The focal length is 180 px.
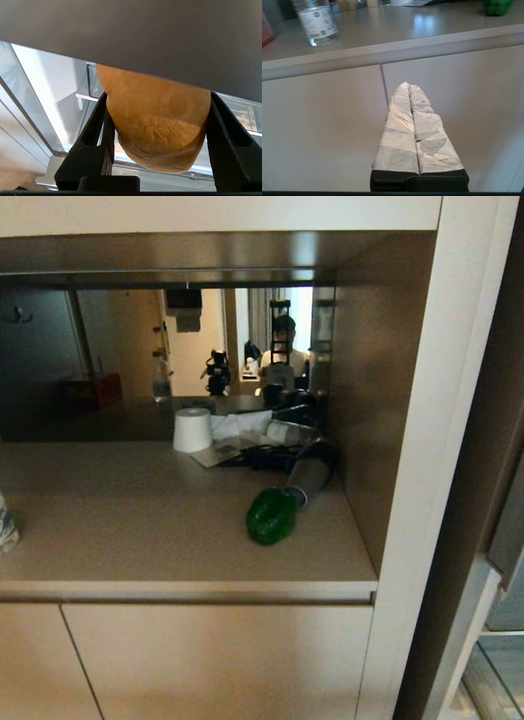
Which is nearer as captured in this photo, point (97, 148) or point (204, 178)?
point (97, 148)

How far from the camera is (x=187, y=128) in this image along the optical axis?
0.08 m

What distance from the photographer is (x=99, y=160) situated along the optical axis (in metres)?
0.07

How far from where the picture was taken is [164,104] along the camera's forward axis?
3.01 inches

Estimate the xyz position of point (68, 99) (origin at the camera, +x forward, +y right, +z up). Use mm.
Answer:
(203, -69, -1)

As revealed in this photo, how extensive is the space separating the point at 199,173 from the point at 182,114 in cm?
36.4

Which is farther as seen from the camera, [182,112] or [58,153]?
[58,153]

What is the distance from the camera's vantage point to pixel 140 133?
0.271 feet

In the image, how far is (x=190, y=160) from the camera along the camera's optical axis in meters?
0.09

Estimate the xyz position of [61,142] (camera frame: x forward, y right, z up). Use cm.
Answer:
(30.2, -11.5, -7.4)

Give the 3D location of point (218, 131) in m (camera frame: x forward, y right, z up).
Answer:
(0.078, 0.041, -0.015)

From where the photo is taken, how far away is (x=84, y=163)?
70 millimetres

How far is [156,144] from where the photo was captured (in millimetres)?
82

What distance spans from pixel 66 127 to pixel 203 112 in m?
0.22

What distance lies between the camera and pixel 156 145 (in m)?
0.08

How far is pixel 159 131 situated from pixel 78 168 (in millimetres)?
37

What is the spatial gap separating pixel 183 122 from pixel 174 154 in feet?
0.06

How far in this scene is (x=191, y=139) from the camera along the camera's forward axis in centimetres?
8.1

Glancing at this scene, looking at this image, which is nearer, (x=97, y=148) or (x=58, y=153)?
(x=97, y=148)
